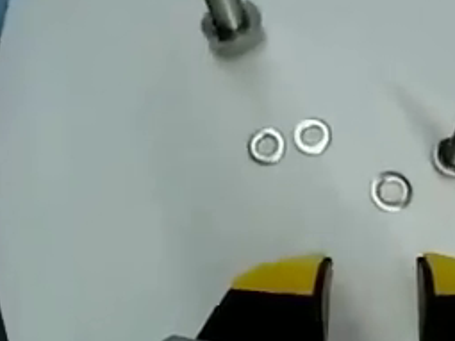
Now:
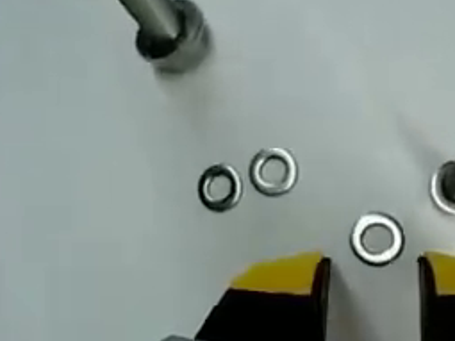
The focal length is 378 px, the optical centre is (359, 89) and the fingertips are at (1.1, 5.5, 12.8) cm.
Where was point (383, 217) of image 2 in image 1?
[396, 176]
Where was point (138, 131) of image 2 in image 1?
[193, 98]
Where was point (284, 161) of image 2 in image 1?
[321, 130]
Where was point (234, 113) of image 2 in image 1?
[282, 91]
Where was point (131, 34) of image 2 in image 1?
[197, 19]
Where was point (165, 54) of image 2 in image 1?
[227, 39]
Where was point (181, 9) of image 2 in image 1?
[244, 6]
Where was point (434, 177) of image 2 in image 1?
[435, 149]
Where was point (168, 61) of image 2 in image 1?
[227, 45]
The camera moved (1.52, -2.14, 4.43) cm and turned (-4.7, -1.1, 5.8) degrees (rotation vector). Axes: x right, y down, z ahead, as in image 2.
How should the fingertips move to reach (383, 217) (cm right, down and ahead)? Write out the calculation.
Match in image 1: (396, 176)
Lens distortion: small
With the camera's turn undone = (396, 176) rotated by (4.7, 1.1, -5.8) degrees = (410, 140)
Shift in y = 140 - 217 = -77 px
Pixels from centre = 140 - 89 = 51 px
Depth = (focal length · move down - pixels from centre · move ahead) / shift = (378 · (-2.14) - 51 · 4.43) / (-77) = (-808.92 - 225.93) / (-77) = -1034.85 / (-77) = 13.4 cm
Right of the camera ≈ 0.9 cm
Down from the camera ≈ 4.8 cm
Offset = (right, down, depth) - fingertips = (0.9, 4.8, 13.4) - (1.1, 5.5, 12.8) = (-0.2, -0.7, 0.6) cm
Between the fingers? maybe
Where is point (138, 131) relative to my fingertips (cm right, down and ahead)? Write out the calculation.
Match in image 1: (193, 98)
Lens distortion: too large to triangulate
Depth ≈ 15.5 cm
Right of the camera ≈ -10.4 cm
Down from the camera ≈ 2.0 cm
Offset = (right, down, depth) - fingertips = (-10.4, 2.0, 15.5) - (1.1, 5.5, 12.8) = (-11.5, -3.5, 2.7) cm
Between the fingers? no
